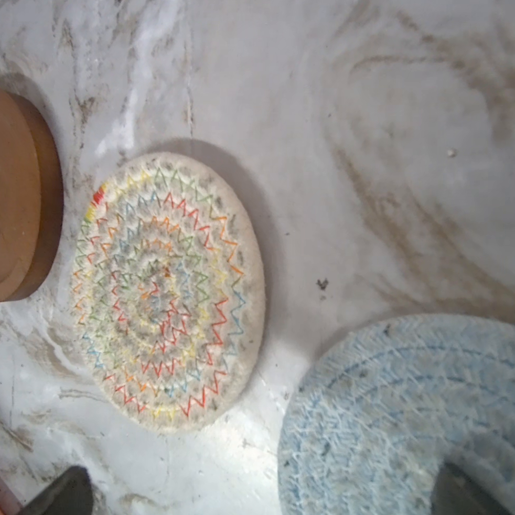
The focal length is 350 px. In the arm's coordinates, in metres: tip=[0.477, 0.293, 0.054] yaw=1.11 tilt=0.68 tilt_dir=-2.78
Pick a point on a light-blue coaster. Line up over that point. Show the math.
Light-blue coaster: at (429, 388)
Where the gripper would land: (297, 445)
Error right in the image ≈ 0.039 m
Error up in the image ≈ 0.023 m
Image right, in the arm's axes = (cos(yaw), sin(yaw)) = (cos(1.11), sin(1.11)) = (0.445, 0.896)
Image up, in the arm's axes = (-sin(yaw), cos(yaw)) = (-0.896, 0.445)
Move = error right × image right + error up × image up = 0.039 × (0.445, 0.896) + 0.023 × (-0.896, 0.445) = (-0.003, 0.045) m
Goal = tip + move = (0.477, 0.293) + (-0.003, 0.045) = (0.474, 0.338) m
Distance to move = √((-0.003)² + 0.045²) = 0.045 m
Already lined up (within 0.02 m)? 0.045 ≥ 0.02, so no
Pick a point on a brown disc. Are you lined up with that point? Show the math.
Brown disc: at (2, 188)
Where the gripper would land: (297, 445)
Error right in the image ≈ -0.172 m
Error up in the image ≈ 0.095 m
Image right, in the arm's axes = (cos(yaw), sin(yaw)) = (cos(1.11), sin(1.11)) = (0.445, 0.896)
Image up, in the arm's axes = (-sin(yaw), cos(yaw)) = (-0.896, 0.445)
Move = error right × image right + error up × image up = -0.172 × (0.445, 0.896) + 0.095 × (-0.896, 0.445) = (-0.162, -0.112) m
Goal = tip + move = (0.477, 0.293) + (-0.162, -0.112) = (0.315, 0.181) m
Distance to move = √((-0.162)² + (-0.112)²) = 0.197 m
Lined up (within 0.02 m)? 0.197 ≥ 0.02, so no
